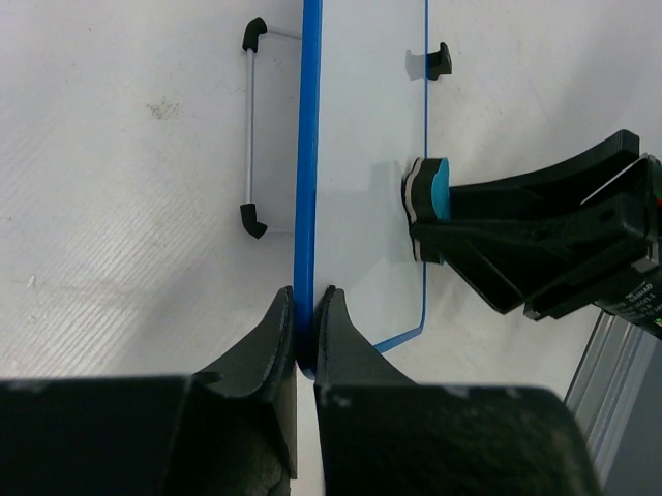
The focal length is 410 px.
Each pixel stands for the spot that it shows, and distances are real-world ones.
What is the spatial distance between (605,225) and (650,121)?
0.416 metres

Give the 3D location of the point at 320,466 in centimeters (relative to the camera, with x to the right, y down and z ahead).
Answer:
(-0.2, 3.8, 7.2)

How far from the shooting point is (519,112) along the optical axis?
15.85 inches

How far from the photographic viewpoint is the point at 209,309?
27.7cm

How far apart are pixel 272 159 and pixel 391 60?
0.114 metres

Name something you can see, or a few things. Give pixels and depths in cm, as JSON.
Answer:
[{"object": "eraser", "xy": [437, 190], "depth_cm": 24.9}]

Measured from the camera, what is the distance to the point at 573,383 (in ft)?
1.326

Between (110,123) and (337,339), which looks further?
(110,123)

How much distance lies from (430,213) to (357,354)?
0.580ft

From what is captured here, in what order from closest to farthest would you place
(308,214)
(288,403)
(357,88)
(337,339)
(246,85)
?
(288,403), (337,339), (308,214), (357,88), (246,85)

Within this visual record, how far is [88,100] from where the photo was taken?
0.258 metres

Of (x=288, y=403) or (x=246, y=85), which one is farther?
(x=246, y=85)

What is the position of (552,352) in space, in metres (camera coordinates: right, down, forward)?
(0.220, 0.098, 0.395)

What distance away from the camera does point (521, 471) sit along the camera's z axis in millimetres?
32

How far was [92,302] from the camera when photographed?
250 millimetres

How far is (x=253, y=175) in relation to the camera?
295 millimetres

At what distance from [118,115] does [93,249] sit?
89 mm

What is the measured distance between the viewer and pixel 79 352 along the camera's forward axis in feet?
0.807
